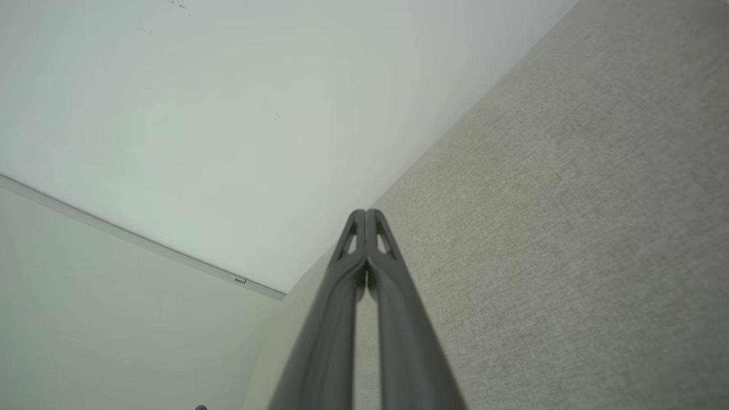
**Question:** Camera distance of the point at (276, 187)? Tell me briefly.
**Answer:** 74.8cm.

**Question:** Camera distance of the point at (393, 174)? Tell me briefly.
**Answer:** 69.3cm.

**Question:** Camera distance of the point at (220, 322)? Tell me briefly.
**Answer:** 93.4cm.

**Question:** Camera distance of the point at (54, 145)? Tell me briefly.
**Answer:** 71.1cm.

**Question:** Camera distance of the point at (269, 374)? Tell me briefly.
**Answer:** 55.9cm.

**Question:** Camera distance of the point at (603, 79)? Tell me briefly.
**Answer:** 22.6cm.

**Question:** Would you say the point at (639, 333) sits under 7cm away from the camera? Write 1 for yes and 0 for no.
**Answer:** 0

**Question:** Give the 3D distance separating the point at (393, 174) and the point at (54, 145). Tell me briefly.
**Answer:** Straight line: 91.3cm.

